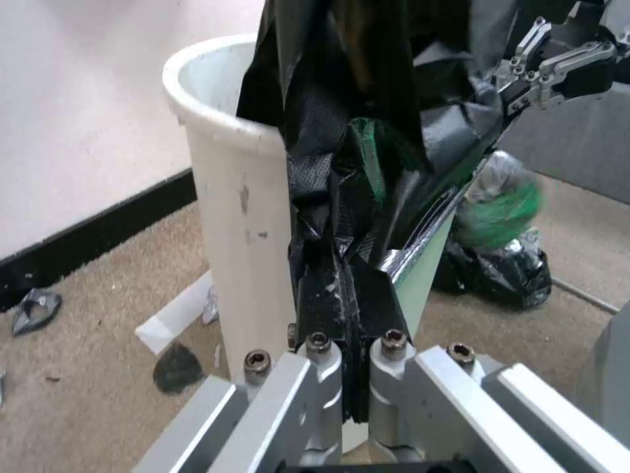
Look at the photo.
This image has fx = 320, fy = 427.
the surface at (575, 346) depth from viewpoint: 0.46 m
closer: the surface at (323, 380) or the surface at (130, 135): the surface at (323, 380)
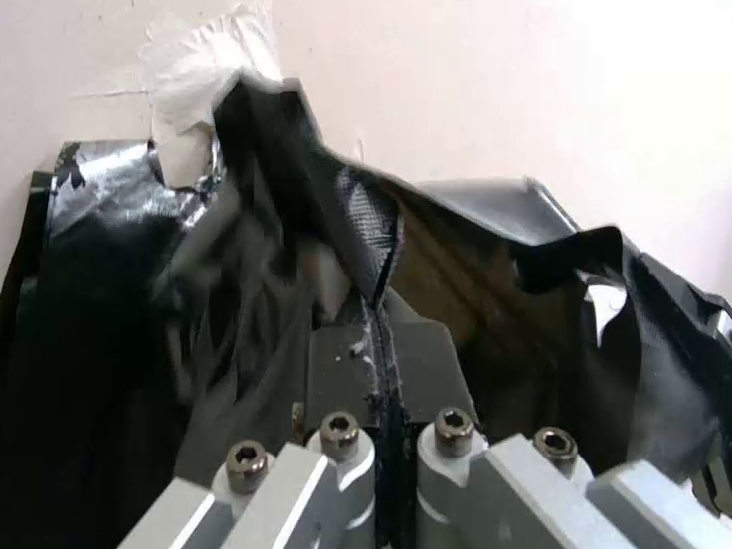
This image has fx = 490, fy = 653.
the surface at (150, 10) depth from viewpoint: 0.35 m
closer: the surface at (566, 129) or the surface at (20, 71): the surface at (20, 71)
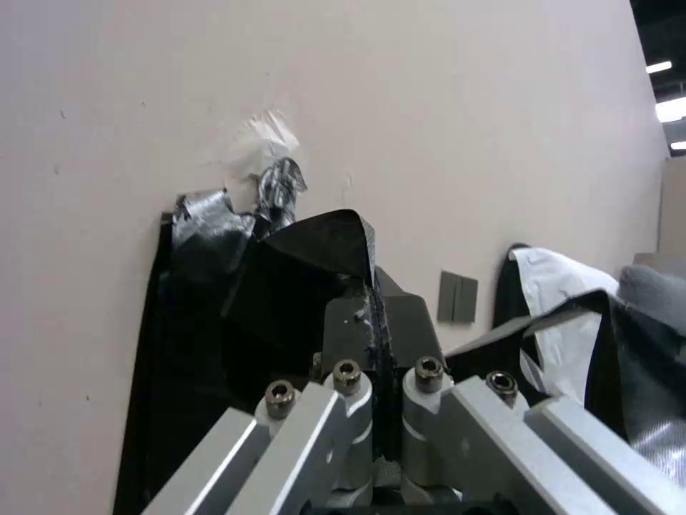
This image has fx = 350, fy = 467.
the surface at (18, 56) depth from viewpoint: 0.33 m
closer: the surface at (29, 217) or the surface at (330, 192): the surface at (29, 217)
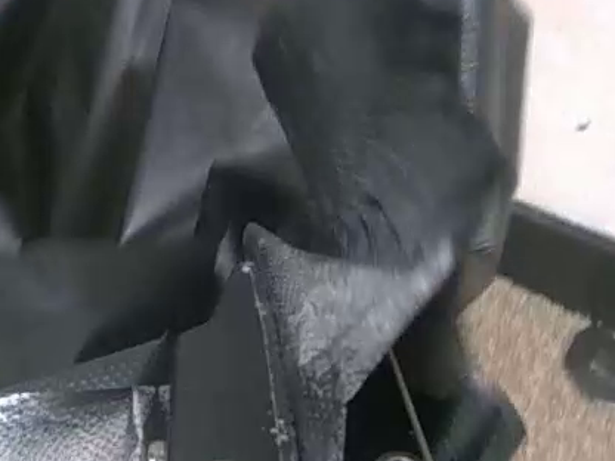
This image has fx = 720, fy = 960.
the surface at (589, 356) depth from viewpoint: 0.55 m
